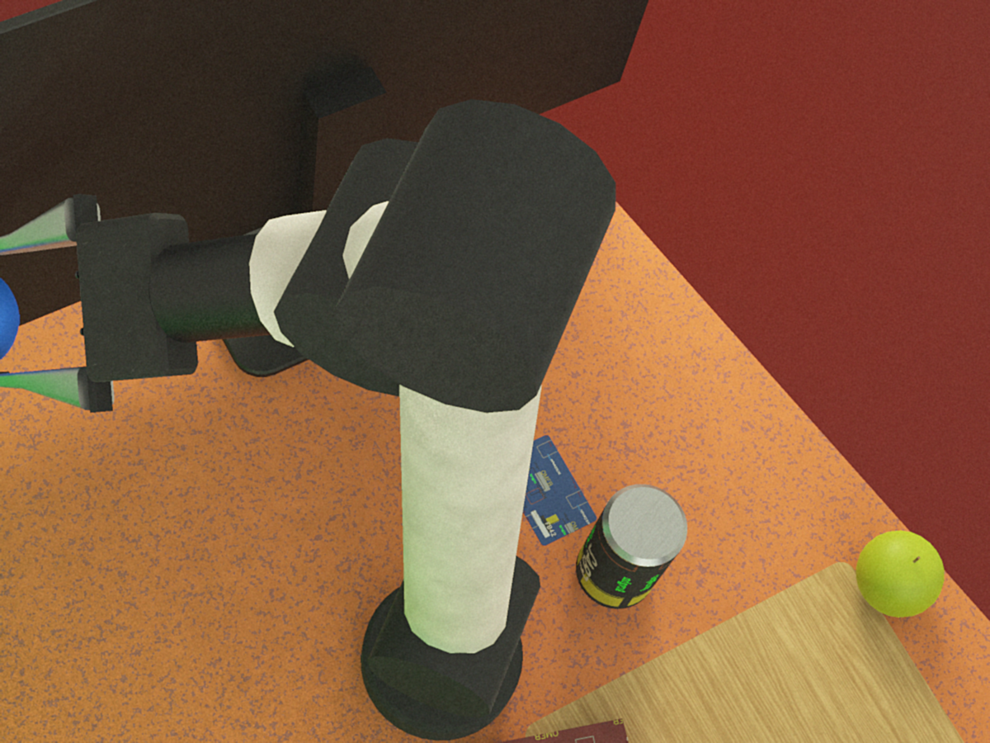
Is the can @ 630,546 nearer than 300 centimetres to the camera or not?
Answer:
Yes.
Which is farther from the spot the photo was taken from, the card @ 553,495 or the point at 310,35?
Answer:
The card @ 553,495.
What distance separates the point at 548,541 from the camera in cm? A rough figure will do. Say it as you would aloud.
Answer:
One hundred thirty-five centimetres.
